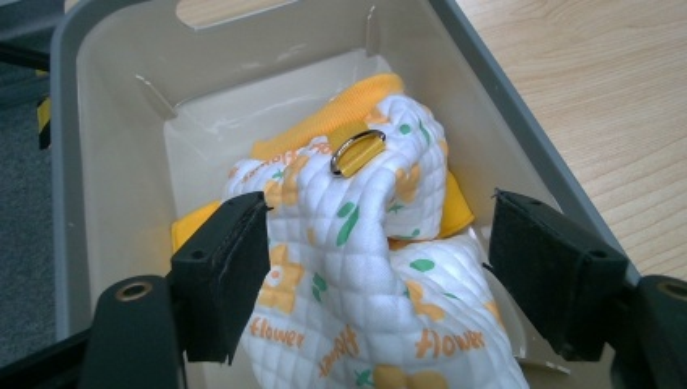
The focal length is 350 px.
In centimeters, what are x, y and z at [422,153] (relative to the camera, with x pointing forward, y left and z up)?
(15.1, -3.4, 1.7)

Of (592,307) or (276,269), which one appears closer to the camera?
(592,307)

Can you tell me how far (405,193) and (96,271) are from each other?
5.07 inches

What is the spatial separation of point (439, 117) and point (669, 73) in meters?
0.189

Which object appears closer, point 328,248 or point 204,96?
point 328,248

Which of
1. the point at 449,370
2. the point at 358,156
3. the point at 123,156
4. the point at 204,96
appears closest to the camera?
the point at 449,370

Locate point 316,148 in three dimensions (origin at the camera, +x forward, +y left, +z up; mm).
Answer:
(165, 12, 21)

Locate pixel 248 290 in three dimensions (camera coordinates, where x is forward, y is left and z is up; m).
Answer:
(0.086, 0.023, -0.024)

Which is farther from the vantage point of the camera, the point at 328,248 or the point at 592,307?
the point at 328,248

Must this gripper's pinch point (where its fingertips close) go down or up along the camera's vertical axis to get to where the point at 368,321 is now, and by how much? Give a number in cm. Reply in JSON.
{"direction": "down", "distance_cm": 3.2}

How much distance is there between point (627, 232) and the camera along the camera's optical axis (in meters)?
0.212

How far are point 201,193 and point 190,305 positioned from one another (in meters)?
0.177

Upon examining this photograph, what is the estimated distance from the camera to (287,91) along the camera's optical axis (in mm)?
261

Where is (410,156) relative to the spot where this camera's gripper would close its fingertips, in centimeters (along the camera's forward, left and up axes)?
(2.6, -1.6, 2.1)

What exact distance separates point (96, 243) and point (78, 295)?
0.98 inches

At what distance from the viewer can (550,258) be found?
76mm

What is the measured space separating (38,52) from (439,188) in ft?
4.246

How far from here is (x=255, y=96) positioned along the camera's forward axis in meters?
0.260

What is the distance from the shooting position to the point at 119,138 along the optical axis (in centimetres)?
19.3

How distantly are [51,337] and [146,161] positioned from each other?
86.5cm

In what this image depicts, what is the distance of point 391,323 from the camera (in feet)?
0.340

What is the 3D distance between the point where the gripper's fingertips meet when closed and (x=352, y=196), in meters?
0.016

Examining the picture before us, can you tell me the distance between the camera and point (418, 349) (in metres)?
0.103

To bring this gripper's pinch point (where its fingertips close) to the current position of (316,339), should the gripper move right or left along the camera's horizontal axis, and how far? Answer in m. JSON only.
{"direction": "left", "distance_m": 0.021}

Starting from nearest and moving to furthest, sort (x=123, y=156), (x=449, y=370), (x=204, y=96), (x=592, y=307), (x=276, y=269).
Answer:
(x=592, y=307), (x=449, y=370), (x=276, y=269), (x=123, y=156), (x=204, y=96)

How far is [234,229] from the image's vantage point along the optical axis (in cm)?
8.0

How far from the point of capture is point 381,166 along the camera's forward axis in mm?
129
